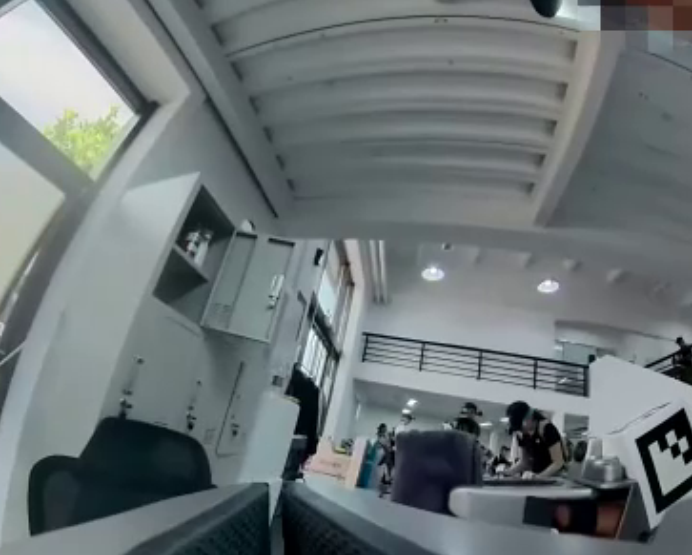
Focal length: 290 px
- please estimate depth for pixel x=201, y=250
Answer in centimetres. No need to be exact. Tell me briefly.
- The range from the camera to pixel x=201, y=250 is 108 cm.
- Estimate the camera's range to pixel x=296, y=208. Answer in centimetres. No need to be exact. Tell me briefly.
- Pixel x=296, y=208 is at a depth of 256 cm.
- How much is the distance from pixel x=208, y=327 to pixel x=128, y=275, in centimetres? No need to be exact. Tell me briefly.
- The 3D distance between pixel x=208, y=327 and pixel x=128, y=275 comes to 33 cm.
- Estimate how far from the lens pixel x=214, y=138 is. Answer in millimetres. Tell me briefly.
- The z-distance from the camera to pixel x=214, y=138 is 1652 mm.
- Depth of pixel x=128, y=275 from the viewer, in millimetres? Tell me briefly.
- From the lens, pixel x=128, y=275 is about 726 mm away.
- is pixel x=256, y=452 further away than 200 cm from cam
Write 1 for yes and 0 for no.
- 0
